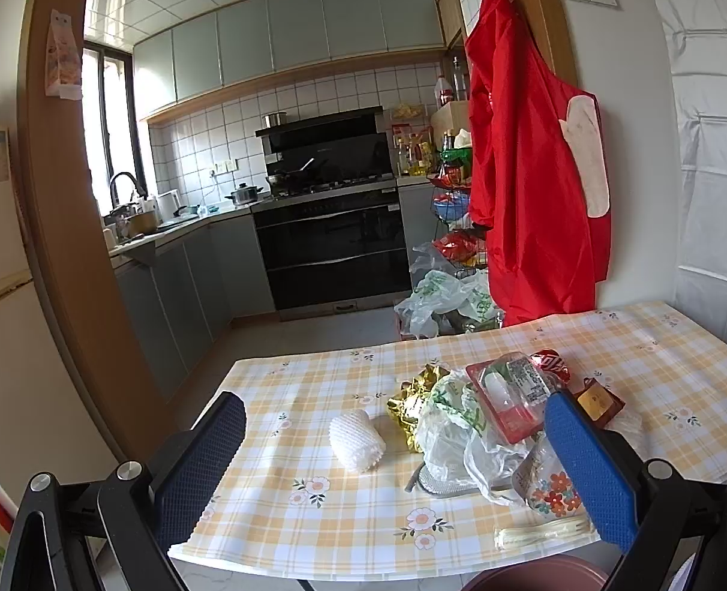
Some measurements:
- Point column 222, row 349 closer than 90 centimeters to the lens?
- no
- Point column 425, row 551 closer than 60 centimeters to the lens?
- yes
- Point column 654, row 309 closer than 120 centimeters to the lens?
- yes
- Point column 515, row 222 closer than 200 centimeters to the lens?
- yes
- Point column 218, row 152 closer than 540 centimeters to the lens?
- yes
- Point column 330, row 240 closer than 100 centimeters to the lens?
- no
- what depth is point column 273, row 308 at
(Unit: cm)
- About 240 centimeters from the camera.
